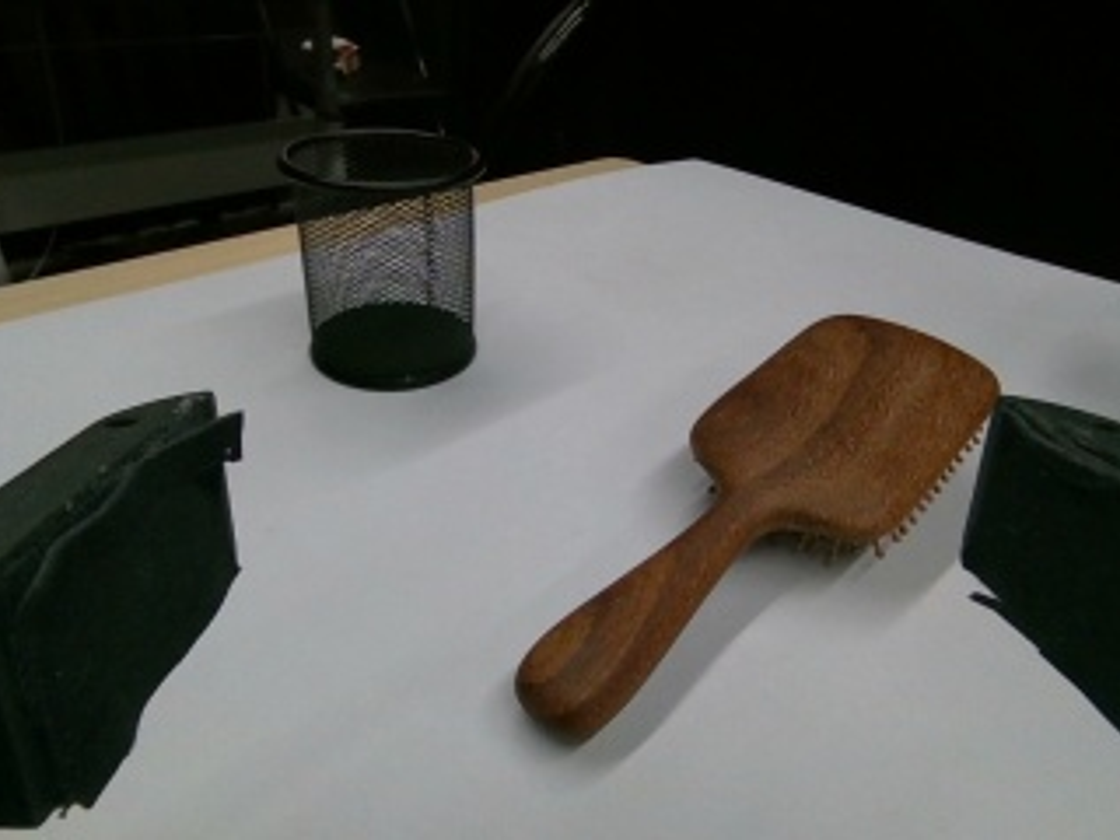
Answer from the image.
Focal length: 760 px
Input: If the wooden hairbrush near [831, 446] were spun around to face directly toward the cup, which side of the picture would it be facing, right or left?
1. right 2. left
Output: 2. left
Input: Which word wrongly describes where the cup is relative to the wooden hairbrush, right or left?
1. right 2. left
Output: 1. right
